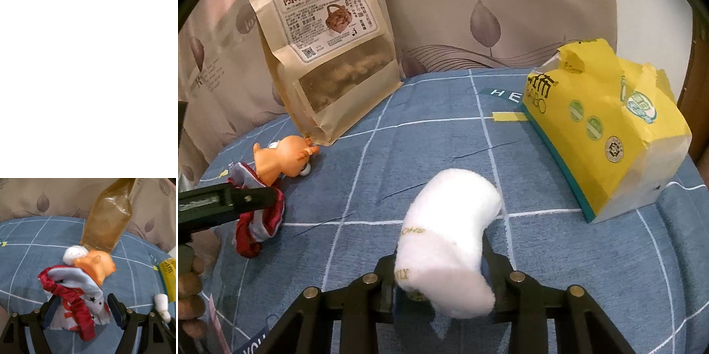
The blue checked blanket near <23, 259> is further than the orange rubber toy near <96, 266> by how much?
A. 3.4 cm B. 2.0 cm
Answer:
A. 3.4 cm
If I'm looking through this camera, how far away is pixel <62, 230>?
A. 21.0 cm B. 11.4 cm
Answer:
A. 21.0 cm
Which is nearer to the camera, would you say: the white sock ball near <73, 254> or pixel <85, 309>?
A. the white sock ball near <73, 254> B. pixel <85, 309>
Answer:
B. pixel <85, 309>
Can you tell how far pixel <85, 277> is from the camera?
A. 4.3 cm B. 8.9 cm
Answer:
B. 8.9 cm
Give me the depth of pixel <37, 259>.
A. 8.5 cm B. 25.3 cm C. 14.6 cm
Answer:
C. 14.6 cm
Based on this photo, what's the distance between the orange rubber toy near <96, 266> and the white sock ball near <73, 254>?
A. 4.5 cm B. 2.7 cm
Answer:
A. 4.5 cm
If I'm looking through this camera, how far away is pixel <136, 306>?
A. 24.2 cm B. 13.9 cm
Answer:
B. 13.9 cm
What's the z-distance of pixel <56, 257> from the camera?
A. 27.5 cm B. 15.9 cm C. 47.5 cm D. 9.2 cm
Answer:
B. 15.9 cm
